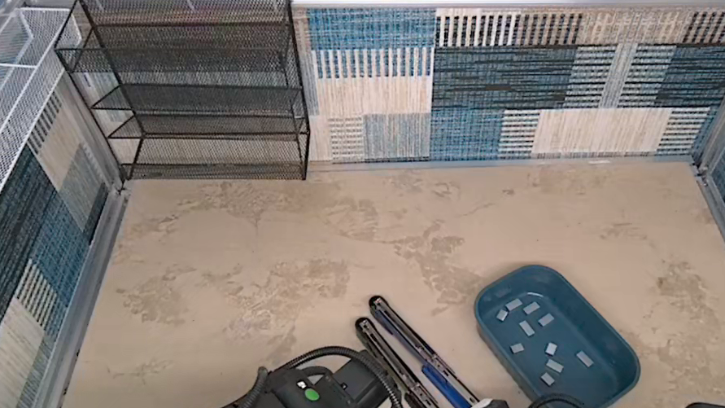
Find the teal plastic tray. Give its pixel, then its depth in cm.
(549, 333), 99.3 cm
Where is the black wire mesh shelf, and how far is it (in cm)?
(182, 87), 112.3 cm
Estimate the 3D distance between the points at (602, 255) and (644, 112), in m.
0.302
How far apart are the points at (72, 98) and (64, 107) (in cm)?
2.8
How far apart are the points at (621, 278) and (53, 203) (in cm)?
97.9
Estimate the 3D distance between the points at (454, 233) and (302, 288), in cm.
29.4
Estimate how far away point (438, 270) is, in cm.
107.8
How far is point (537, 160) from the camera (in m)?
1.266
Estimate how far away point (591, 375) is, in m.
0.945
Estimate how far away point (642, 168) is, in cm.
124.8
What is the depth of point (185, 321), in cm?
101.6
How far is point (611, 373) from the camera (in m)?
0.939
